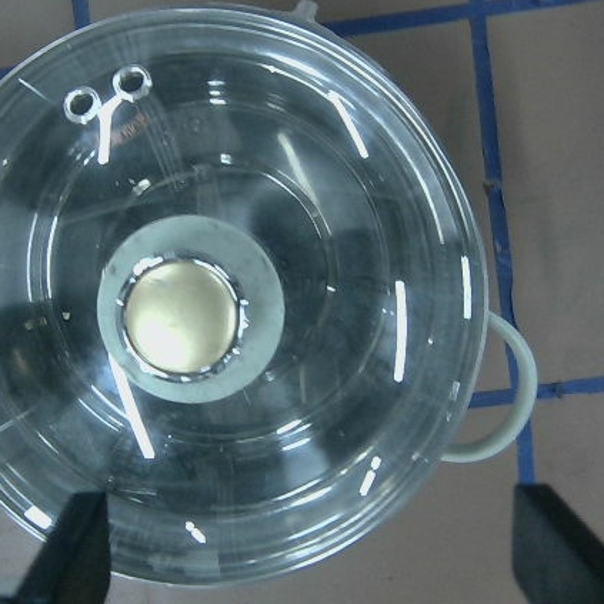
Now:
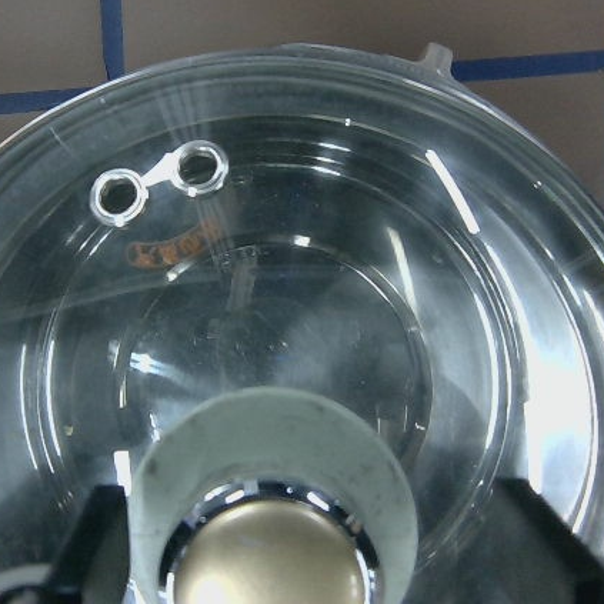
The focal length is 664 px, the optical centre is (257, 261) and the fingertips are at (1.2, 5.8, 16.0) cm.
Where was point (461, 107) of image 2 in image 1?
[318, 40]
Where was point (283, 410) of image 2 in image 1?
[192, 228]
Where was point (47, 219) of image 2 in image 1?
[36, 132]
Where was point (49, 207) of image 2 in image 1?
[36, 124]
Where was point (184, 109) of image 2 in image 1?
[124, 50]
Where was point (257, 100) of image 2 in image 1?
[173, 41]
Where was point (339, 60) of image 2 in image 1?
[231, 10]
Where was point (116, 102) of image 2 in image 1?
[78, 47]
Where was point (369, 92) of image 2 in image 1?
[252, 30]
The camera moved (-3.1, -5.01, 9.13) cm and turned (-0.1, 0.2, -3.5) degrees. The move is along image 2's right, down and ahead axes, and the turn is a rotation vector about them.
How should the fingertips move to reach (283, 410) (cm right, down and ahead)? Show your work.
Same point in image 1: (192, 228)
Lens distortion: small
Without the rotation = (192, 228) rotated by (0.1, -0.2, 3.5) degrees = (192, 223)
Parallax in y = 223 − 410 = -187 px
Pixels from centre = 223 − 261 = -38 px
Depth = (focal length × move down − pixels from centre × move ahead) ÷ parallax = (664 × (-5.01) − (-38) × 9.13) ÷ (-187) = (-3326.64 − (-346.94)) ÷ (-187) = -2979.7 ÷ (-187) = 15.9 cm
Right of the camera = (x − centre x) × depth ÷ focal length = (283 − 257) × 15.9 ÷ 664 = 0.6 cm
Down from the camera = (y − centre y) × depth ÷ focal length = (410 − 261) × 15.9 ÷ 664 = 3.6 cm
Offset = (right, down, depth) − fingertips = (0.6, 3.6, 15.9) − (1.2, 5.8, 16.0) = (-0.6, -2.2, -0.1) cm
Would the fingertips close on that exact spot? no
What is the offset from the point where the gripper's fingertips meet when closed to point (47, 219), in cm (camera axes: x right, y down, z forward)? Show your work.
Same point in image 1: (36, 132)
Lens distortion: small
Without the rotation = (36, 132) rotated by (0.1, -0.2, 3.5) degrees = (42, 117)
Parallax in y = 117 − 219 = -102 px
Pixels from centre = 117 − 261 = -144 px
Depth = (focal length × move down − pixels from centre × move ahead) ÷ parallax = (664 × (-5.01) − (-144) × 9.13) ÷ (-102) = (-3326.64 − (-1314.72)) ÷ (-102) = -2011.92 ÷ (-102) = 19.7 cm
Right of the camera = (x − centre x) × depth ÷ focal length = (47 − 257) × 19.7 ÷ 664 = -6.2 cm
Down from the camera = (y − centre y) × depth ÷ focal length = (219 − 261) × 19.7 ÷ 664 = -1.2 cm
Offset = (right, down, depth) − fingertips = (-6.2, -1.2, 19.7) − (1.2, 5.8, 16.0) = (-7.4, -7.0, 3.7) cm
Would the fingertips close on that exact spot? no
